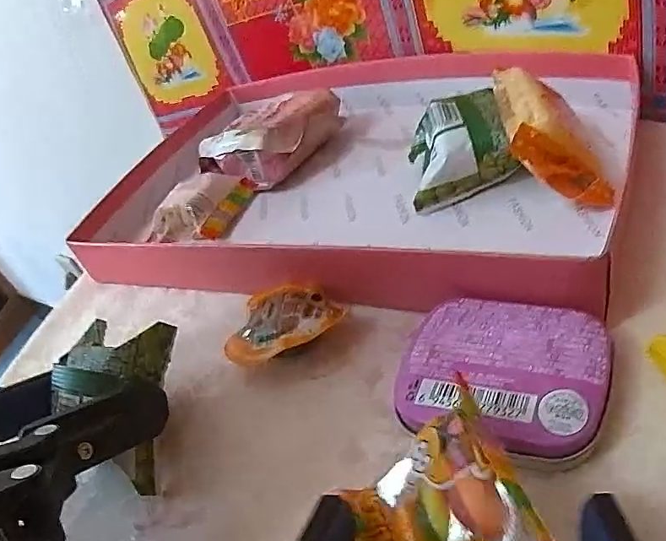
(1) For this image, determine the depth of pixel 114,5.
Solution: about 15.6 inches
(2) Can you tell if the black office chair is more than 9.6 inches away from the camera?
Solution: not in the image
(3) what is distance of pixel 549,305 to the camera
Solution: about 5.7 inches
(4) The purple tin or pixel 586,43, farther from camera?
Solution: pixel 586,43
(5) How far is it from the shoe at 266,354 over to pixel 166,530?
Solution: shoe not visible
